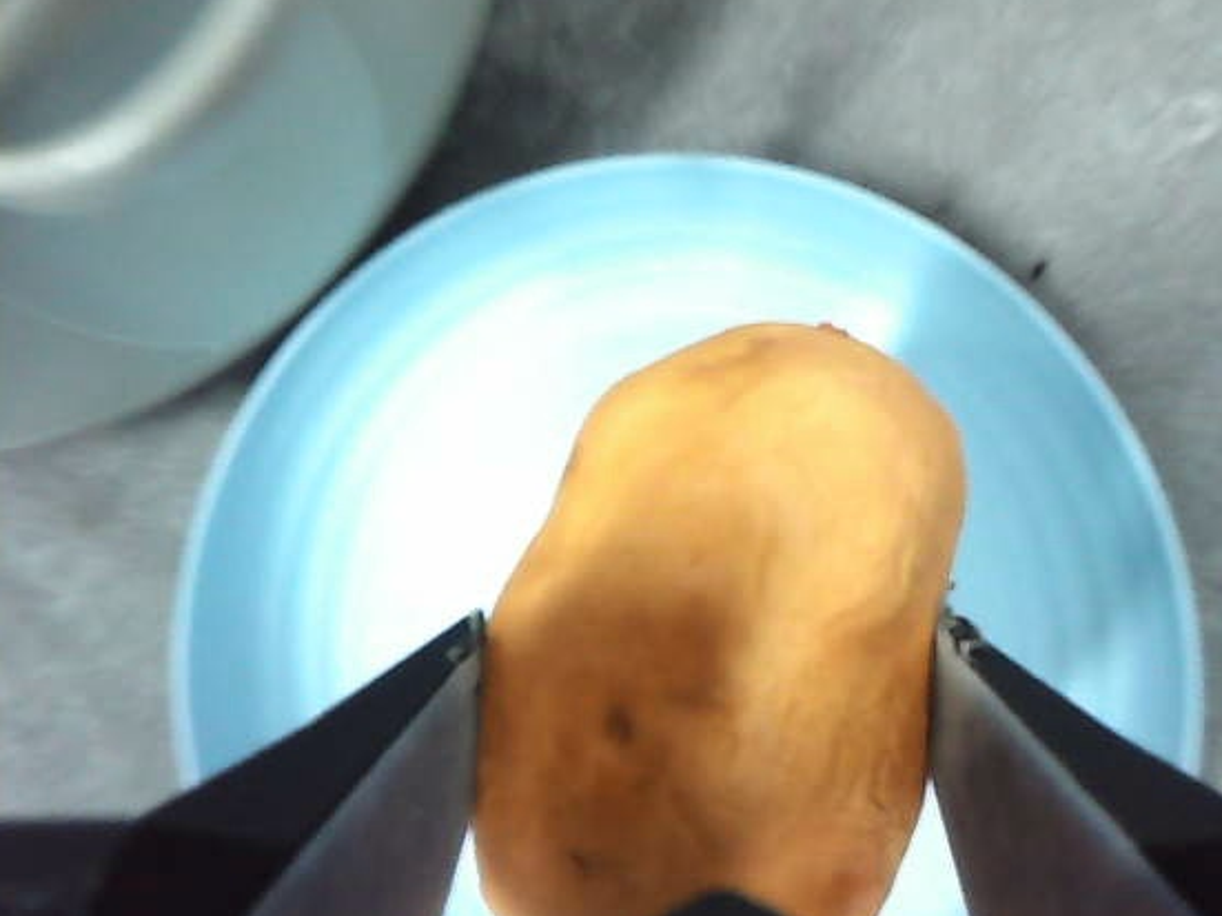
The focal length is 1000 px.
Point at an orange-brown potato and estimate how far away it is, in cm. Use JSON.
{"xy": [721, 624], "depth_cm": 10.9}
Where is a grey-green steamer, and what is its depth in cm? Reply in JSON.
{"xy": [156, 163], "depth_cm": 11.5}
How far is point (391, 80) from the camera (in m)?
0.181
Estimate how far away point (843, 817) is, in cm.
10.8
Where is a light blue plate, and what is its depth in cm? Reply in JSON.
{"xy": [378, 451], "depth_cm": 22.8}
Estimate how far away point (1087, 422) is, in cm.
18.9
